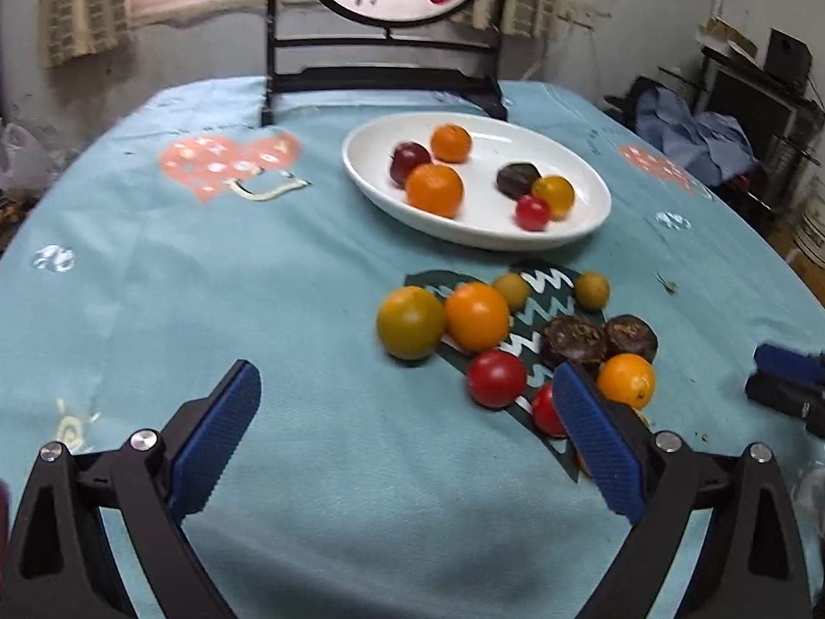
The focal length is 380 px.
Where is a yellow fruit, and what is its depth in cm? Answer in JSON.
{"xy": [512, 286], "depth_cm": 23.0}
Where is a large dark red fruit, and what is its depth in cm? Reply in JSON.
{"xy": [495, 375], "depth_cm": 17.4}
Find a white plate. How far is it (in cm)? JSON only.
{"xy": [467, 228], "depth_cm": 24.3}
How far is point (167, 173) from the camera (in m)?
0.313
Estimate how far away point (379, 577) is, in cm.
11.0
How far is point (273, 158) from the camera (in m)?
0.364
